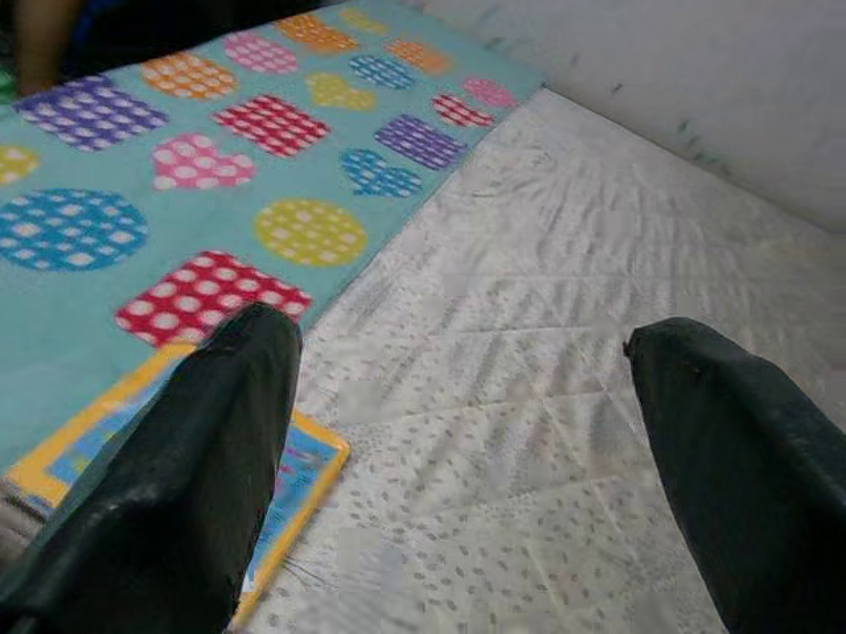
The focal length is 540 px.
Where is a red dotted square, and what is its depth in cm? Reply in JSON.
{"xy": [180, 309], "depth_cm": 51.7}
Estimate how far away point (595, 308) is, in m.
0.740
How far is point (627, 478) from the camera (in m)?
0.549
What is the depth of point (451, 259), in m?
0.714
